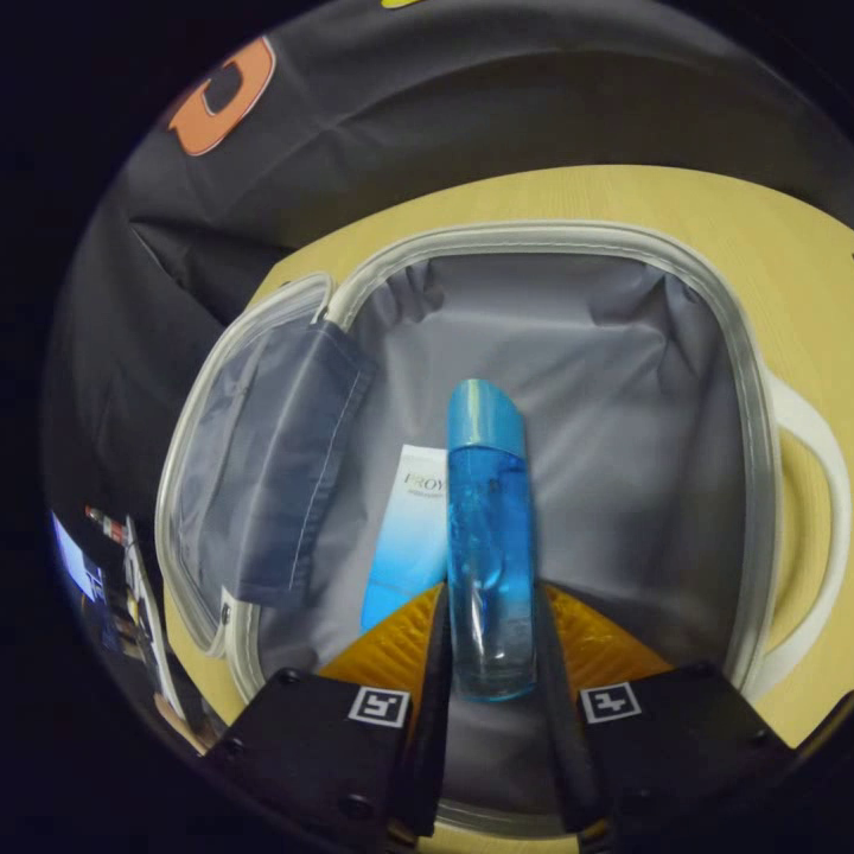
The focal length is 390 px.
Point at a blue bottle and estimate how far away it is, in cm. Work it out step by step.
Location: (488, 522)
Edges: (447, 542), (534, 539)
Size in the image = sqrt((534 - 447)**2 + (542 - 539)**2) = 87 px
True size ~ 3.7 cm
Depth = focal length * true size / size in the image = 390 * 3.7 / 87 = 16.6 cm
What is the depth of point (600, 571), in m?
0.176
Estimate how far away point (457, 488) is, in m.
0.167
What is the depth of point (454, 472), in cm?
17.1
